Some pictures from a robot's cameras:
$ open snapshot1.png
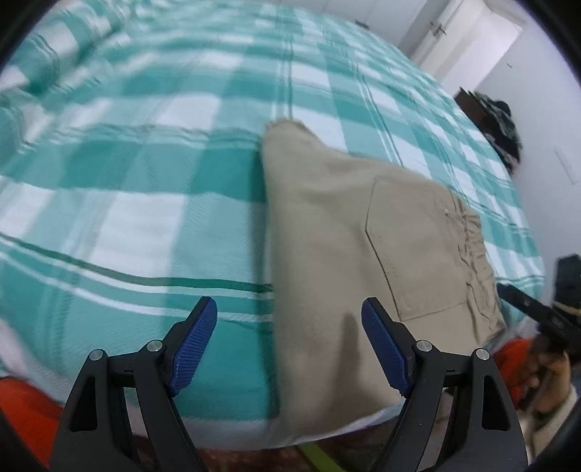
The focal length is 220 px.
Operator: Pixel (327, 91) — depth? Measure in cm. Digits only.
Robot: 32.6
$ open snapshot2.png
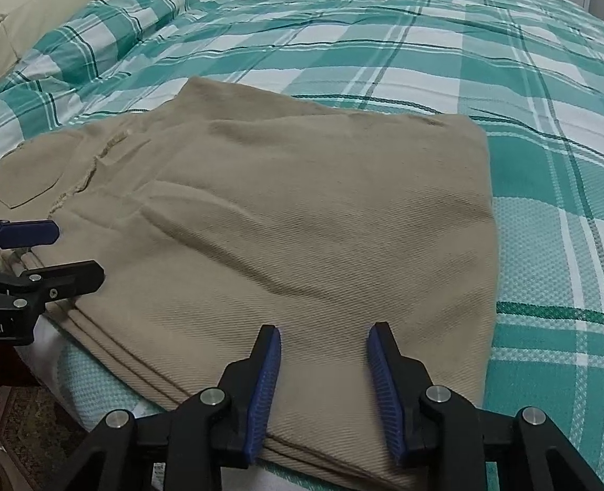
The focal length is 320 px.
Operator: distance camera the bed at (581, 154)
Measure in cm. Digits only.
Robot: 17.6
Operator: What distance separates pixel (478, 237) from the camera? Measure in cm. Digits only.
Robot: 12.8
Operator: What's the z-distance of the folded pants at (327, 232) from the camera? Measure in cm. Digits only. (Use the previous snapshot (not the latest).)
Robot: 15.3
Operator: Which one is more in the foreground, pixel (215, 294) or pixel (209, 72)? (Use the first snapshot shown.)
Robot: pixel (215, 294)
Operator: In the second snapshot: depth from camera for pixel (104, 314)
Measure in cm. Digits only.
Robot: 13.9
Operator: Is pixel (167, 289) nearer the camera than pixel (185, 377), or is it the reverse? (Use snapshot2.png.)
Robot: pixel (185, 377)
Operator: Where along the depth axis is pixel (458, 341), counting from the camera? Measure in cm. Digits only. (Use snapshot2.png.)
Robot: 10.2
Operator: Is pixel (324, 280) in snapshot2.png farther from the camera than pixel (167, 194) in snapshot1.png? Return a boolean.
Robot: false
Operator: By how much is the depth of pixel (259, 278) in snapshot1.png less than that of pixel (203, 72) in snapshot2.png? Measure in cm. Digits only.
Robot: 24.4
